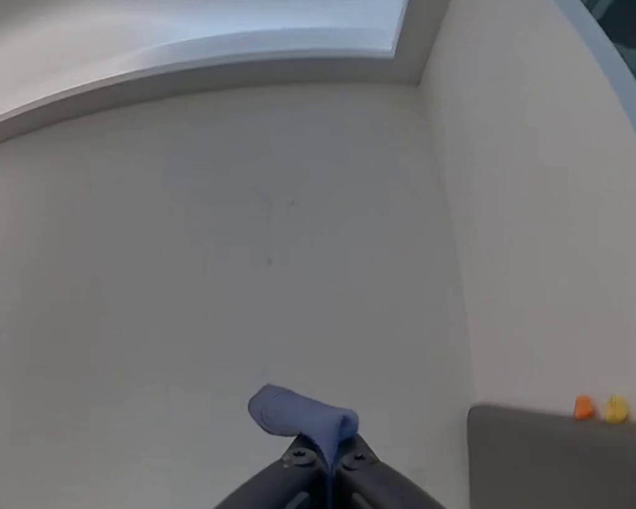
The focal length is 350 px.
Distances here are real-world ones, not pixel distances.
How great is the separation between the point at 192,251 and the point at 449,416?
1050mm

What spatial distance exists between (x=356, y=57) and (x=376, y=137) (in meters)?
0.36

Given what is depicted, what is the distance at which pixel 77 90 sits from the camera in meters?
1.33

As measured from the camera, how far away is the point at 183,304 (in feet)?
3.80

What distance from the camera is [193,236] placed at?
1.25m

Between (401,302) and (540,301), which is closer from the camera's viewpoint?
(540,301)

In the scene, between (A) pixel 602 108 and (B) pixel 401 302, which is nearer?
(A) pixel 602 108

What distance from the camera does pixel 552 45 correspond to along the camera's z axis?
59.3 centimetres

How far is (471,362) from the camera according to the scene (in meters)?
1.07

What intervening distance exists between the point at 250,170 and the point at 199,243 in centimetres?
34.3

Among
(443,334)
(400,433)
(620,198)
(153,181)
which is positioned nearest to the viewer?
(620,198)

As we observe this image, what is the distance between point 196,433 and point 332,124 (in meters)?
1.26

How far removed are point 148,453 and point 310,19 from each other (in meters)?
1.79

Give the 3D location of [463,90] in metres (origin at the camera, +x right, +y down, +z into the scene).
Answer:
(0.494, -0.577, 1.081)

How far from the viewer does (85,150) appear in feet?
4.63

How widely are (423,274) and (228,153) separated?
884 millimetres

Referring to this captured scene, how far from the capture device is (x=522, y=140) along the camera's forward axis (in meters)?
0.78

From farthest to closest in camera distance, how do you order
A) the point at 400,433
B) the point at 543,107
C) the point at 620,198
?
1. the point at 400,433
2. the point at 543,107
3. the point at 620,198

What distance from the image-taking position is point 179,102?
4.891 feet

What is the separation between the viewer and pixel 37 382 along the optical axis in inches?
41.05

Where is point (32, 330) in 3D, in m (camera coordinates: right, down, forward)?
(-1.163, 0.278, 1.113)

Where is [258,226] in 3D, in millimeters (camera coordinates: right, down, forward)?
(-213, -101, 1254)
